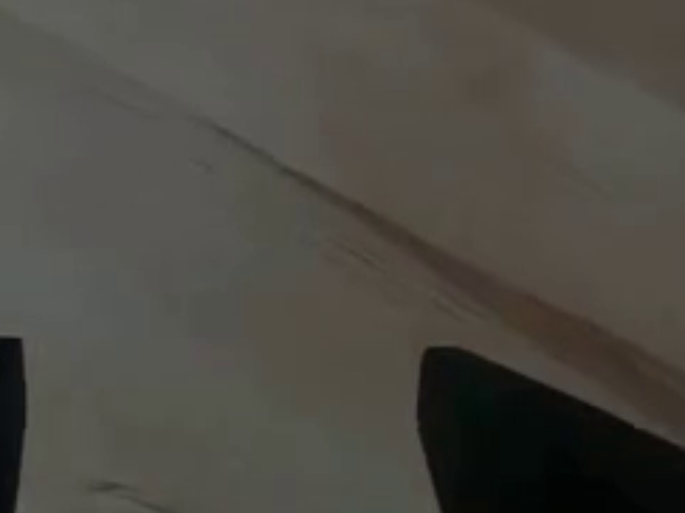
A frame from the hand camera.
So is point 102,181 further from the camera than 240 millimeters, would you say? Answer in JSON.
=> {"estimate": false}
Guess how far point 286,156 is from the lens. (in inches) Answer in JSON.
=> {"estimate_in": 7.6}
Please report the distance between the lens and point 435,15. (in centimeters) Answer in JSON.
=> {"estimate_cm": 19.1}
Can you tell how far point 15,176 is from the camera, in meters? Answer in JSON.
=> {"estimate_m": 0.192}
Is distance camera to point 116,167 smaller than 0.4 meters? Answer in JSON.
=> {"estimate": true}
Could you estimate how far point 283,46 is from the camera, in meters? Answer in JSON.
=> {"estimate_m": 0.191}
